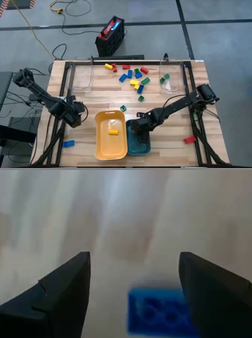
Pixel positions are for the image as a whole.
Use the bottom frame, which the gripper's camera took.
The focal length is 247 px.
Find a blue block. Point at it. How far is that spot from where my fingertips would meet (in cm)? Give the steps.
Where the fingertips would meet: pixel (132, 263), depth ≈ 11.0 cm
Blue block: pixel (161, 314), depth ≈ 18.6 cm
Forward = object depth - fingertip depth = 18.6 - 11.0 = 7.6 cm
Right of the fingertips ≈ 2.9 cm
Down from the fingertips ≈ 5.2 cm
Distance = √(forward² + right² + down²) = √(7.6² + 2.9² + 5.2²) = 9.7 cm
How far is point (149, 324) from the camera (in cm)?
18.8
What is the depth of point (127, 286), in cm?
20.2
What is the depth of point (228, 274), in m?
0.08
